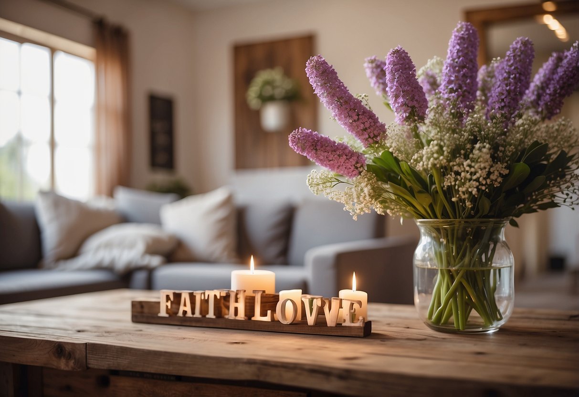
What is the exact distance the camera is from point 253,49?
201 inches

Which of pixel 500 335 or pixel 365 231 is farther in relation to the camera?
pixel 365 231

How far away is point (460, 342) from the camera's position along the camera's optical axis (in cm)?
106

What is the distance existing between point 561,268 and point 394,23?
4108 mm

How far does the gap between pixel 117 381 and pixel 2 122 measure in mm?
3050

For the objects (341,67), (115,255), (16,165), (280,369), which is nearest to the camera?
(280,369)

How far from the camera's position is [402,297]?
9.78 feet

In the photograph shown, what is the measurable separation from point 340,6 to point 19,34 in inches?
100

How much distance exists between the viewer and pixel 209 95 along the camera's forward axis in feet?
17.5

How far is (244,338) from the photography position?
1.13 metres

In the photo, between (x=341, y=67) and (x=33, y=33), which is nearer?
(x=33, y=33)

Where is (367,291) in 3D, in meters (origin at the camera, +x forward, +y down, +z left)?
(2.60, 0.43, -0.37)

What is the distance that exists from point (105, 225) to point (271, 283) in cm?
234

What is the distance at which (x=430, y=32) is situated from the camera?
4473 millimetres

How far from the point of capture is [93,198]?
4.21m

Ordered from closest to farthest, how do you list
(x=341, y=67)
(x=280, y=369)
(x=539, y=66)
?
(x=280, y=369) → (x=341, y=67) → (x=539, y=66)

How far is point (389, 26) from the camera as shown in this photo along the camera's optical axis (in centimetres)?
462

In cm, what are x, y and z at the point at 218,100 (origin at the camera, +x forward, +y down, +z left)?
(530, -94, 68)

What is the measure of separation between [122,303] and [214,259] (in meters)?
1.54

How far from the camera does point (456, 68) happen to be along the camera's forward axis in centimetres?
109

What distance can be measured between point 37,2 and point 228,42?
6.03 feet

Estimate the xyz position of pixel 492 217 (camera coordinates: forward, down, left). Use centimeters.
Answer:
(111, 4, -41)

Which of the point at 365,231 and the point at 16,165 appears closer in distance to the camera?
the point at 365,231
